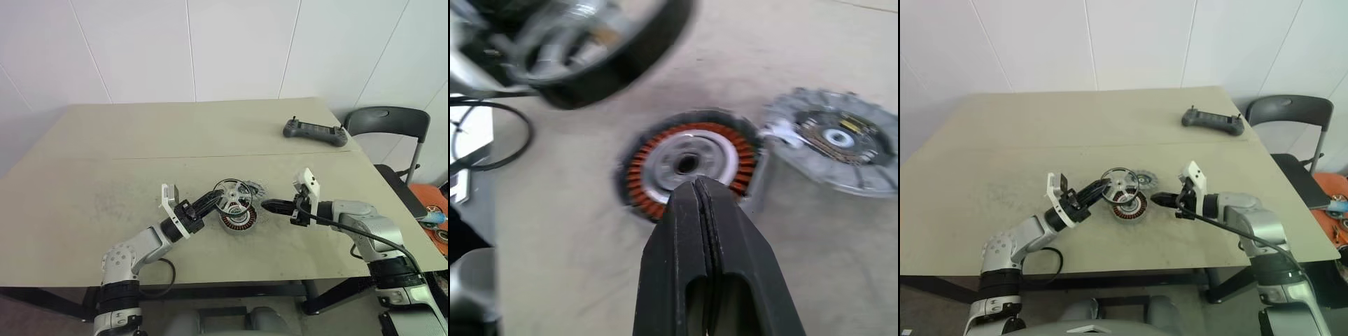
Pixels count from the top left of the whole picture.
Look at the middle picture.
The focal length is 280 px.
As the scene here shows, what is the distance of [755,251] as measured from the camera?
0.06 m

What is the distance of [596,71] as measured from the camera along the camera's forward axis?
95 millimetres

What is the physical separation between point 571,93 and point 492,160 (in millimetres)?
232

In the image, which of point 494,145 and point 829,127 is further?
point 494,145

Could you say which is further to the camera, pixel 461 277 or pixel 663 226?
pixel 461 277

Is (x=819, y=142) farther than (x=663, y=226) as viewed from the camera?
Yes

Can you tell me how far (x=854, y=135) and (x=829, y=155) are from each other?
2.8 cm

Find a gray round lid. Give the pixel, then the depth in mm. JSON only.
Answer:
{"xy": [831, 142], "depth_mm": 159}

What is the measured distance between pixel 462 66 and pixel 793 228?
0.22 m

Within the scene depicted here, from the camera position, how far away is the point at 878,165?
0.481ft

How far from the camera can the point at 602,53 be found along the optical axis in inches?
3.70

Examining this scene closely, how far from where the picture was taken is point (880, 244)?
133 mm

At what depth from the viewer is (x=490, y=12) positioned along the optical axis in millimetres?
142

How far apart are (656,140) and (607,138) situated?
6.7 cm

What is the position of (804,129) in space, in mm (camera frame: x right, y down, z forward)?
(80, -23, 165)

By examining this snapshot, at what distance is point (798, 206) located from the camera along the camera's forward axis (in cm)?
15.6

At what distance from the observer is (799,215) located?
153mm

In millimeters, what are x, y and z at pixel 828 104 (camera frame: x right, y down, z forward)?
(105, -42, 182)
